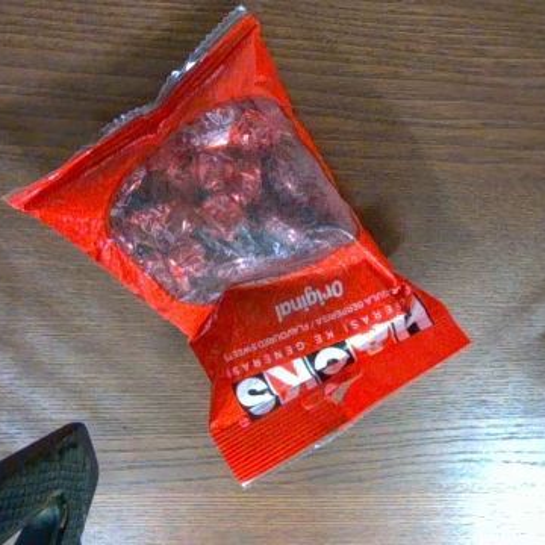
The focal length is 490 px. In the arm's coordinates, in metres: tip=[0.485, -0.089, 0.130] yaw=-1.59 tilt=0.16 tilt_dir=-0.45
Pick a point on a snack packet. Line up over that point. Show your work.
Snack packet: pixel (199, 203)
Spot straight below the gripper: (320, 271)
Error right in the image ~ -0.046 m
Error up in the image ~ 0.029 m
Image right, in the arm's axes = (cos(yaw), sin(yaw)) = (cos(-1.59), sin(-1.59)) = (-0.019, -1.000)
Image up, in the arm's axes = (-sin(yaw), cos(yaw)) = (1.000, -0.019)
Move = error right * image right + error up * image up = -0.046 * (-0.019, -1.000) + 0.029 * (1.000, -0.019) = (0.030, 0.045) m
Target = tip + move = (0.485, -0.089) + (0.030, 0.045) = (0.515, -0.044) m
Length of the move = sqrt(0.030**2 + 0.045**2) = 0.054 m
Lined up before the move (within 0.02 m)? 0.054 >= 0.02, so no
